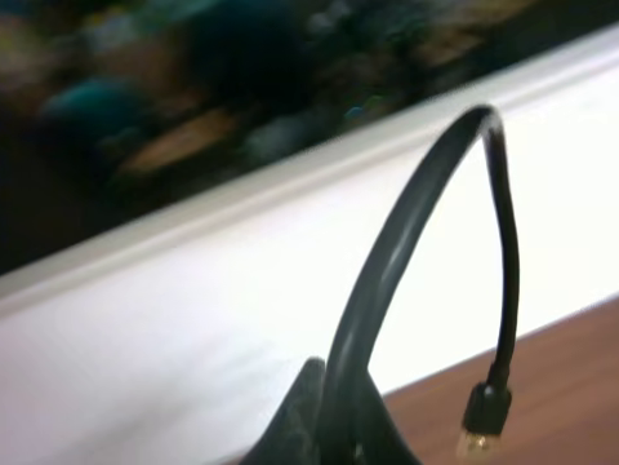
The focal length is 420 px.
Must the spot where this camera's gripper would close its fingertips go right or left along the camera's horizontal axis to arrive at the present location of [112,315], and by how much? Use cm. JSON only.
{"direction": "left", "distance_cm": 24.2}

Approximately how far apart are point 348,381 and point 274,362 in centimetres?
54.2

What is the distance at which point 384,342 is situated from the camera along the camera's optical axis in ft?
1.971

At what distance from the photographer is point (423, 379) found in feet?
2.113

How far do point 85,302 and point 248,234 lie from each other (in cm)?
20.6

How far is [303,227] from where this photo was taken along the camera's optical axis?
505 mm

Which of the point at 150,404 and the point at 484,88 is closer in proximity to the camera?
the point at 484,88

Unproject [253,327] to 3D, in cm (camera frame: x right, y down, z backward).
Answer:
(-7.2, 12.4, -55.7)

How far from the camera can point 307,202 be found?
49.1 centimetres

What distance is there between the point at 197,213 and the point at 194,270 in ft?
0.222

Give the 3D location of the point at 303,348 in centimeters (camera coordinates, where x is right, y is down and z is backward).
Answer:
(-0.7, 16.0, -58.3)

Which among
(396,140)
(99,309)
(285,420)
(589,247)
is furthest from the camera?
(589,247)

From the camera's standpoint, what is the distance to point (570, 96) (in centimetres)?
47.3

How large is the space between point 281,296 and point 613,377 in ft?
1.505

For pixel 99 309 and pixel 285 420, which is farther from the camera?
pixel 99 309

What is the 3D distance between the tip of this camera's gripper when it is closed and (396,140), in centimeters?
42.5

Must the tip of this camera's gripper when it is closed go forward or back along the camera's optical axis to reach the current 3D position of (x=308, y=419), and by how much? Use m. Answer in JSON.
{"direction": "back", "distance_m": 0.029}

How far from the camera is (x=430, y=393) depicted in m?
0.620

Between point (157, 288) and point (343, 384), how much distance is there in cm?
48.2

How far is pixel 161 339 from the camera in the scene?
0.545 m

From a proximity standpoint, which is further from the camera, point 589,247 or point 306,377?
point 589,247

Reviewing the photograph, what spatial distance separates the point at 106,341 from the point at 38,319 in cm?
7.8

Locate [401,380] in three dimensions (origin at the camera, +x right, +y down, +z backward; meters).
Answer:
(0.144, 0.229, -0.638)

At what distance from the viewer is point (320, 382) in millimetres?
78

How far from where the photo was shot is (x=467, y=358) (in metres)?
0.637

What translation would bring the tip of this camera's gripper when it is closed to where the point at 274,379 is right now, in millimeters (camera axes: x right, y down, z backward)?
(-56, 175, -506)

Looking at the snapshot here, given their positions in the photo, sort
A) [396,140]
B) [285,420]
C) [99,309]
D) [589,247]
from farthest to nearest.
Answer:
1. [589,247]
2. [99,309]
3. [396,140]
4. [285,420]
